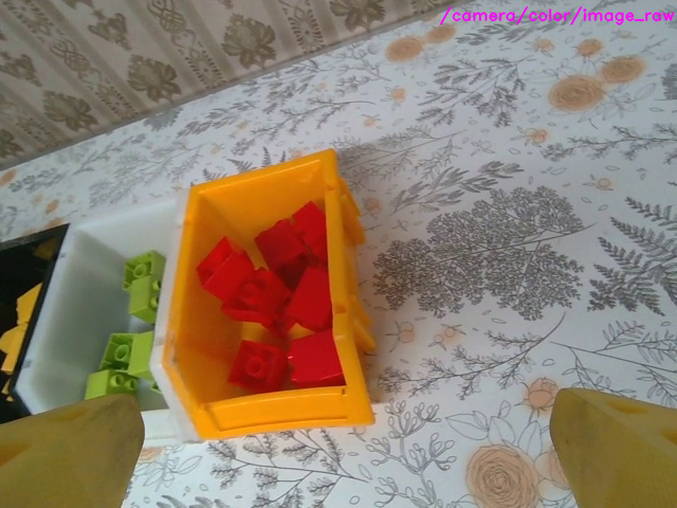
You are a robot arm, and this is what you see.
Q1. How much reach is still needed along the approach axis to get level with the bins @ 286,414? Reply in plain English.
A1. In the gripper's forward direction, the gap from the tips to the bins @ 286,414 measures 12.1 centimetres.

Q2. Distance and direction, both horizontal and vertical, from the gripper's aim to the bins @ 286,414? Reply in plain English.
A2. Getting the TCP in line with the bins @ 286,414 takes 3.5 centimetres left and 12.8 centimetres down.

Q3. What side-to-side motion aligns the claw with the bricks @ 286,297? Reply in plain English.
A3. In the left-right direction, the bricks @ 286,297 is displaced from the claw by 4.0 centimetres left.

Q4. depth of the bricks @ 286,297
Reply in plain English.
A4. The z-distance from the camera to the bricks @ 286,297 is 29.9 centimetres.

